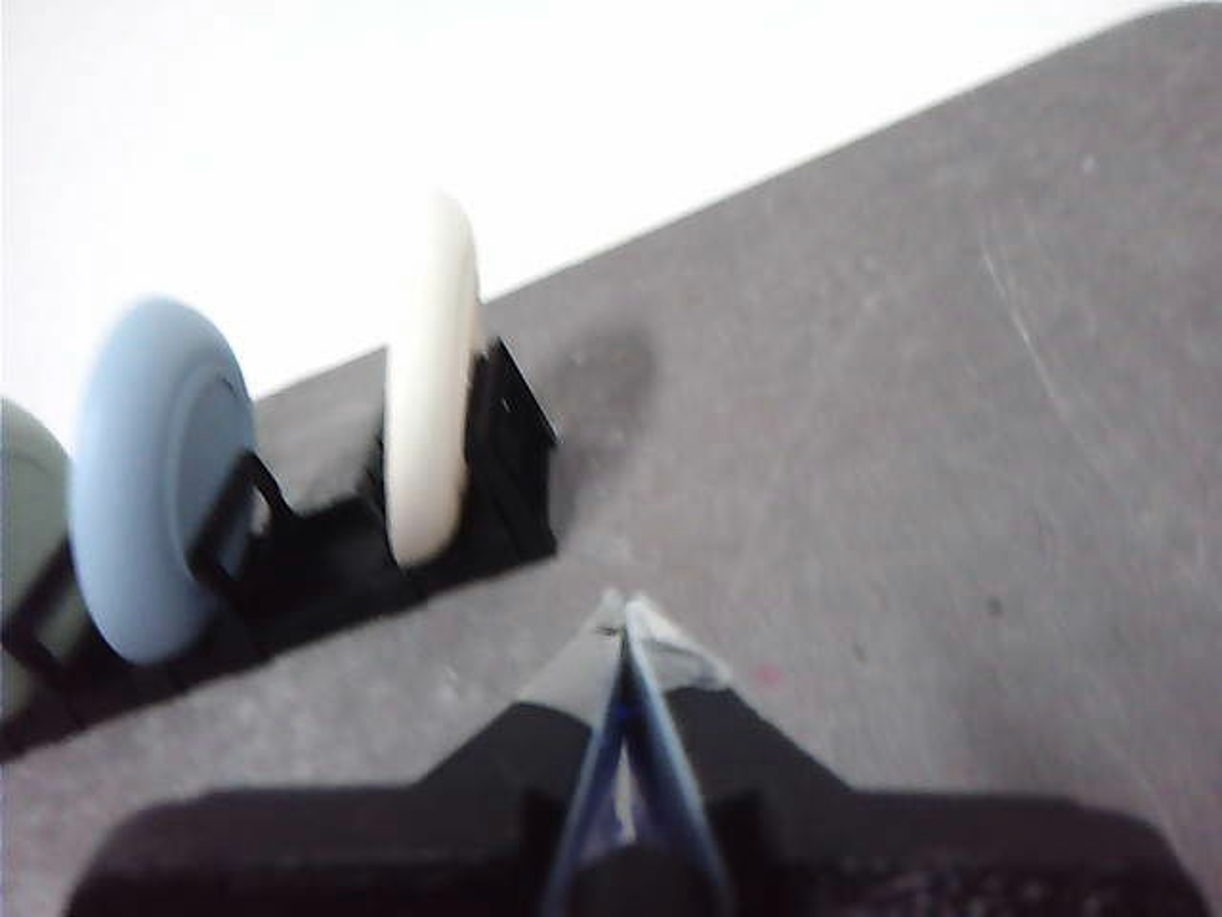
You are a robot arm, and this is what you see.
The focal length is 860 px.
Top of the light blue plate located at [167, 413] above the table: 7.1 inches
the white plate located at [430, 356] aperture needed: 1.5 inches
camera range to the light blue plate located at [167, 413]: 16.6 inches
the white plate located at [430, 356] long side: 7.0 inches
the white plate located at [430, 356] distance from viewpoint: 15.0 inches
